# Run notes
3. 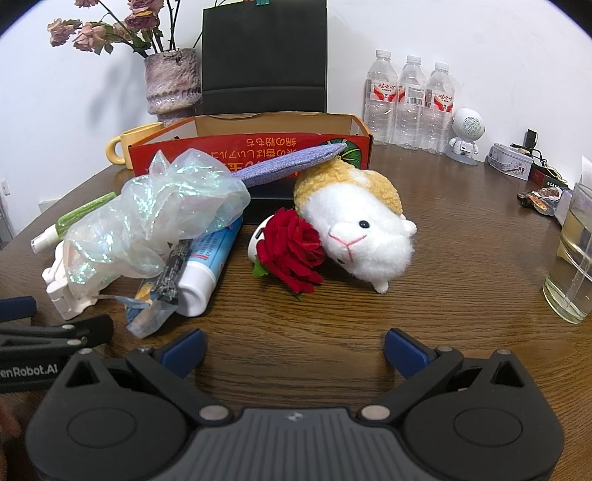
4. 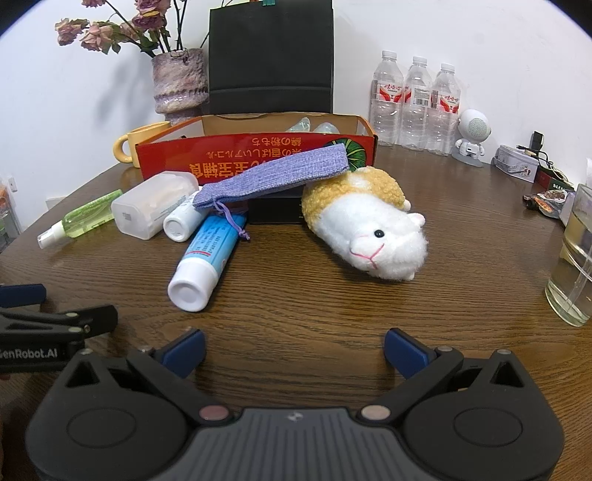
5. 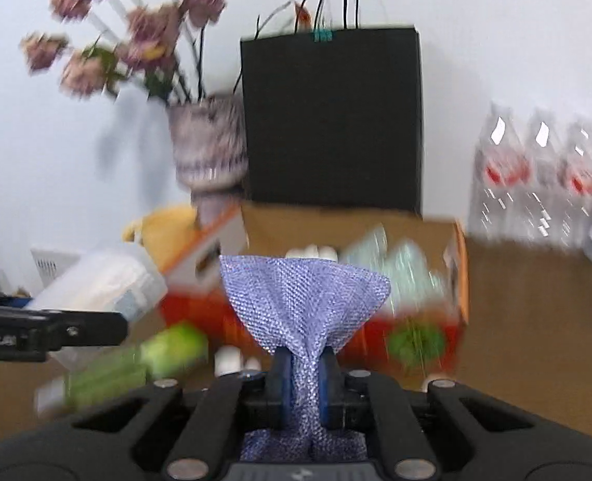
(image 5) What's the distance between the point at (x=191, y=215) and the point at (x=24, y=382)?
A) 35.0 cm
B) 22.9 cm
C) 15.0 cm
A) 35.0 cm

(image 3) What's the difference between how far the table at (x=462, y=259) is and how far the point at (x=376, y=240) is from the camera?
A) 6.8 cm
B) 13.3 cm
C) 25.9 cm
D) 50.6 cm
A) 6.8 cm

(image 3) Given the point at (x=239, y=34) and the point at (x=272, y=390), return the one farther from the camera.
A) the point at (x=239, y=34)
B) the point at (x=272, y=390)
A) the point at (x=239, y=34)

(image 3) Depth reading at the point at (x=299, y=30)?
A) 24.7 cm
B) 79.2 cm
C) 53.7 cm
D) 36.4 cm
D) 36.4 cm

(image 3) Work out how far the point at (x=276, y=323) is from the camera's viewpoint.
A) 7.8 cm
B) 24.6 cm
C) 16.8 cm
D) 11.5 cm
C) 16.8 cm

